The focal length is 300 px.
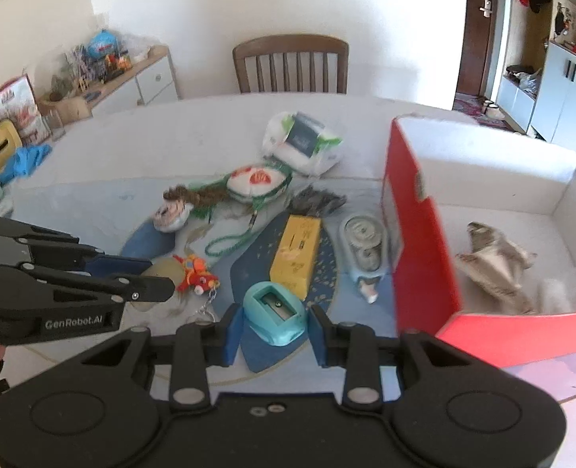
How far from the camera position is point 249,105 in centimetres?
54.7

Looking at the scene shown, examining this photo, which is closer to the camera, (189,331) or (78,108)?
(189,331)

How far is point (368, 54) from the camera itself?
103.9 centimetres

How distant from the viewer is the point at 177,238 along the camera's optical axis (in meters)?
0.32

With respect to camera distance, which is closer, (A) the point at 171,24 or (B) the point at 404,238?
(B) the point at 404,238

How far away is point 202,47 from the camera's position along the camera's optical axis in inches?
41.72

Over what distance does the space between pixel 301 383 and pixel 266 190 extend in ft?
0.64

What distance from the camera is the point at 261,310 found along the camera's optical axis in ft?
0.46

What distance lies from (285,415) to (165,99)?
52.39 inches

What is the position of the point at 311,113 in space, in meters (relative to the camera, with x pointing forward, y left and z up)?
(0.505, -0.044, 0.219)

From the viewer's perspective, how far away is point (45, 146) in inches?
21.39

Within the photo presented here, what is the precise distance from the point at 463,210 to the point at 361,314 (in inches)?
7.67

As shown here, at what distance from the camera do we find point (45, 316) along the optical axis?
0.09 m

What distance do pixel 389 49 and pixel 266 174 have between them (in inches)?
42.62

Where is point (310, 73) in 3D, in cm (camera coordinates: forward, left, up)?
(108.1, -9.7, 65.4)

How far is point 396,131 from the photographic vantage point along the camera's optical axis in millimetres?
249

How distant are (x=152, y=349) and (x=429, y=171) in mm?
311

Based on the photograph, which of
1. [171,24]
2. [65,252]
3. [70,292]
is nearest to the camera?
[70,292]

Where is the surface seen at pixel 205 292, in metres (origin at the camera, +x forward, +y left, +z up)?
(0.267, 0.078, -0.055)

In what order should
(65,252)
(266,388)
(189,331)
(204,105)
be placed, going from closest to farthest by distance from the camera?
(189,331) → (65,252) → (266,388) → (204,105)

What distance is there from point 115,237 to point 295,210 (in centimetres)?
22.6

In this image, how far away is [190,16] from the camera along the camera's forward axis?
94.8cm

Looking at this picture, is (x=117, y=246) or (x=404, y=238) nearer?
(x=404, y=238)
